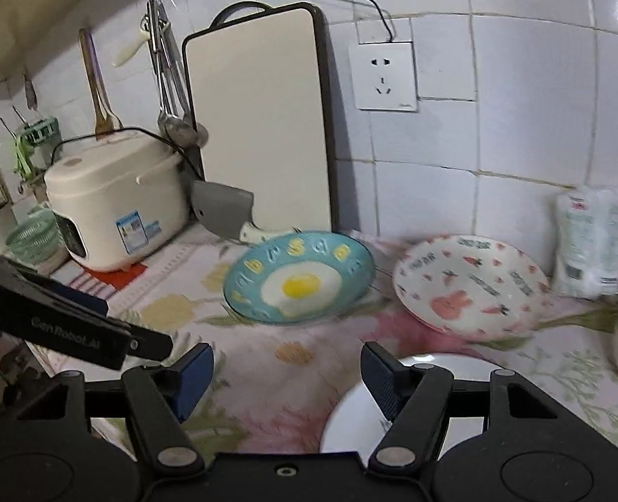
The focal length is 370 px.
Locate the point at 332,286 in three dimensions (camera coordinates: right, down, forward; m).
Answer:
(0.031, 0.048, 0.487)

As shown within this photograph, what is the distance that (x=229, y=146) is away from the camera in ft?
1.95

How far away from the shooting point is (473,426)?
0.900ft

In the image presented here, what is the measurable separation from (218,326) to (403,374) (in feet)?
1.30

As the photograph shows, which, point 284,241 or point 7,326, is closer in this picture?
point 7,326

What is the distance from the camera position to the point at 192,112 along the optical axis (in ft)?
1.99

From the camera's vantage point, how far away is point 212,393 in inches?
14.46

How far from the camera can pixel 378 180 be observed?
20.99 inches

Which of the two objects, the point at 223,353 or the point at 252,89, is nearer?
the point at 223,353

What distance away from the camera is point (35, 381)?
1.38m

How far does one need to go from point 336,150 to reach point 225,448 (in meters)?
0.43

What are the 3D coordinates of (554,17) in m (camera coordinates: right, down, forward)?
(0.275, -0.260, 0.276)

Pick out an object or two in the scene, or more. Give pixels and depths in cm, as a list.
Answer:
- cleaver (227,211): 64.1 cm
- socket (384,75): 43.1 cm
- cream rice cooker (118,206): 55.5 cm
- cutting board (257,122): 54.2 cm

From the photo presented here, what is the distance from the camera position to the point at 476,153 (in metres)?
0.43

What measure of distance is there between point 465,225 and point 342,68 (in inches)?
10.88

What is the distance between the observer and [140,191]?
58.1cm

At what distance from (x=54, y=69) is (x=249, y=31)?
2.681ft

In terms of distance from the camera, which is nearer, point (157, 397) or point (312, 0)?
point (157, 397)
